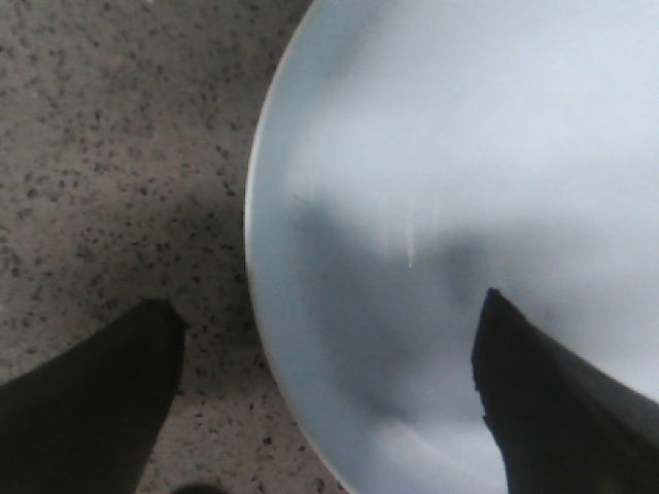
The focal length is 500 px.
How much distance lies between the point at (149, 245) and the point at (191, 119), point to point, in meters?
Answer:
0.036 m.
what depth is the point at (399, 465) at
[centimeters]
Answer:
13.4 cm.
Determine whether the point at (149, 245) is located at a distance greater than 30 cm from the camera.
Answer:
Nope.
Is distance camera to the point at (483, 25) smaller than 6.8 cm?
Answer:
Nope.
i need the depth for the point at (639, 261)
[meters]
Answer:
0.139 m.
